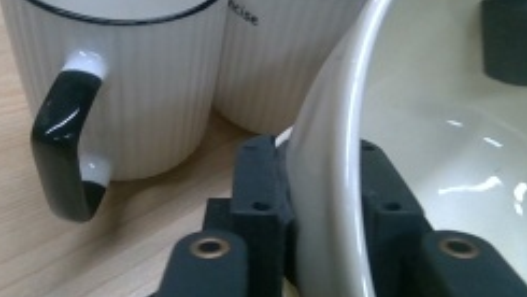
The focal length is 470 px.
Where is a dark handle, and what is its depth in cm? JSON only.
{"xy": [74, 194], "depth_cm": 15.3}
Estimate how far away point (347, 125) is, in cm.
7.4
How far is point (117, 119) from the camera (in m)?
0.178
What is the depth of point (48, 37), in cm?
15.2
